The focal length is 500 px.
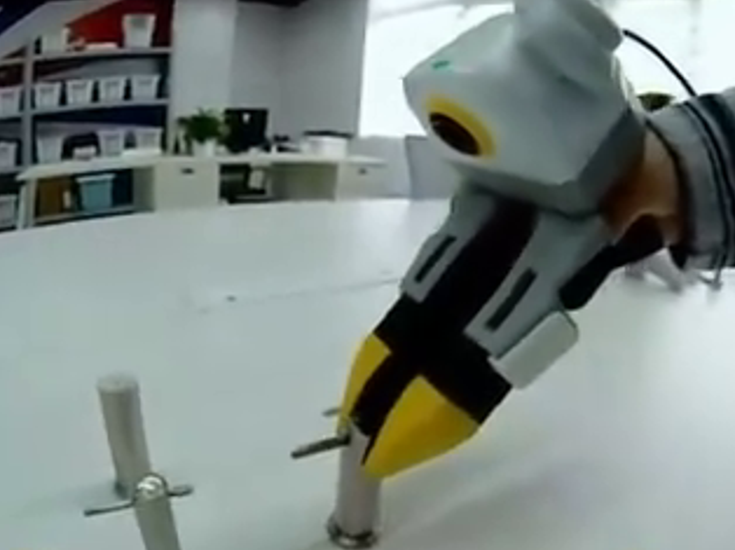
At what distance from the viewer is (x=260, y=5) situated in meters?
5.09

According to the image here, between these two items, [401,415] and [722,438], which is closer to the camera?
[401,415]

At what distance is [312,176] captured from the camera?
136.34 inches

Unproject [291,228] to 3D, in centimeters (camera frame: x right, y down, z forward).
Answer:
(-13.6, -8.6, 89.5)

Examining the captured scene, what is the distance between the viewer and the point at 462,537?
0.22m

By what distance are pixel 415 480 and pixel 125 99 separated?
4963 mm

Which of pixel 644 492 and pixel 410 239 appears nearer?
pixel 644 492

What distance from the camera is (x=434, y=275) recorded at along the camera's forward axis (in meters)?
0.21

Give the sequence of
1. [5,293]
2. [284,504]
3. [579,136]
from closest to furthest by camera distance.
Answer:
[579,136] < [284,504] < [5,293]

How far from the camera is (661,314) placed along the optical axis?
639 millimetres

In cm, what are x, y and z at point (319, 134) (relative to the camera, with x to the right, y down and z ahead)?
(-36.6, -114.3, 390.5)

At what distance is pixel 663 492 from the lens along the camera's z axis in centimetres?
25.6

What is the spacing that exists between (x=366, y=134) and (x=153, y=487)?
4414mm

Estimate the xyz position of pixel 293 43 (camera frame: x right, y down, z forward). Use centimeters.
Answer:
(-77.7, -269.4, 525.0)

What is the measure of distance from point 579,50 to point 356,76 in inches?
182.69

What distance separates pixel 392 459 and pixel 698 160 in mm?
175

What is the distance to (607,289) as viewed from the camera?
0.72 metres

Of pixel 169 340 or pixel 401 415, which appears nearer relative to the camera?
pixel 401 415

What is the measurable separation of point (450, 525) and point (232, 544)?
0.357 feet

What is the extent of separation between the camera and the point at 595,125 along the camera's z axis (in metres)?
0.15

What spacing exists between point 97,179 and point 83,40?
5.529 feet

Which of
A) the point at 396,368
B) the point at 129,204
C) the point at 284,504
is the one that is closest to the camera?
the point at 396,368

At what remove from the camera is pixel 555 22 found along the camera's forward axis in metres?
0.14
